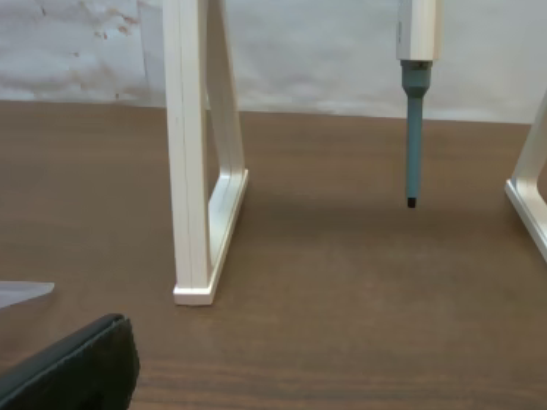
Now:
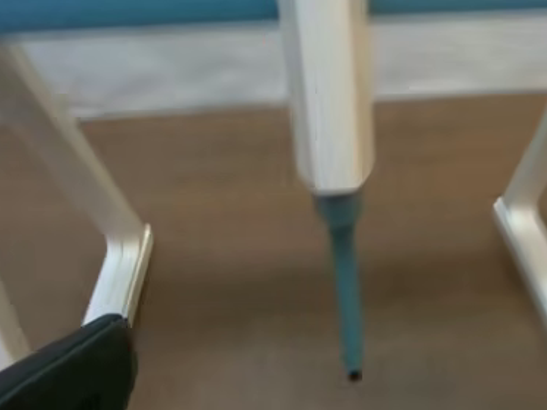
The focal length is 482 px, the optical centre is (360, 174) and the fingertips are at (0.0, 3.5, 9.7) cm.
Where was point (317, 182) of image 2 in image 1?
[410, 55]
